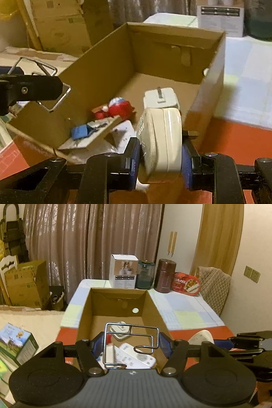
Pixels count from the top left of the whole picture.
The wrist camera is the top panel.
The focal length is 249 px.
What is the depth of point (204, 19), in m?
0.690
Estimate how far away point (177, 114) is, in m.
0.143
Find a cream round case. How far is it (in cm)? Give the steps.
Pixel: (162, 139)
Opposite edges: (158, 109), (160, 182)
Size in pixels = √((160 - 158)² + (182 - 109)²) = 73 px
True size ≈ 4.2 cm
Depth = focal length × true size / size in pixels = 249 × 4.2 / 73 = 14.3 cm
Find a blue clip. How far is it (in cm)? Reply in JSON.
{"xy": [80, 131], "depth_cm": 39.4}
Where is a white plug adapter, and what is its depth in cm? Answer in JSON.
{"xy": [160, 98], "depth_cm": 45.5}
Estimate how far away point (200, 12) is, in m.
0.679
